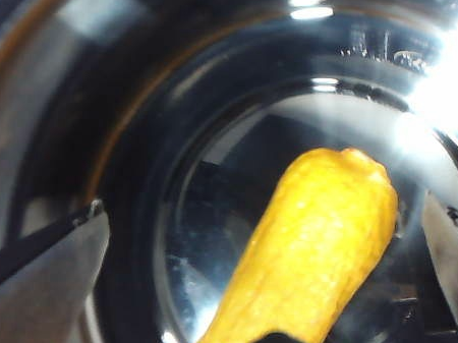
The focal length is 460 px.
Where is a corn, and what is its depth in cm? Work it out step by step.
Location: (308, 255)
Edges: (246, 248), (347, 302)
Size in the image = √((347 - 246)² + (302 - 248)²) = 115 px
Actual size ≈ 3.8 cm
Distance = focal length × actual size / size in the image = 460 × 3.8 / 115 = 15.2 cm
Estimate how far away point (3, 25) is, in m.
0.133
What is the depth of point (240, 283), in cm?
15.1
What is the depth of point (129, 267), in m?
0.193
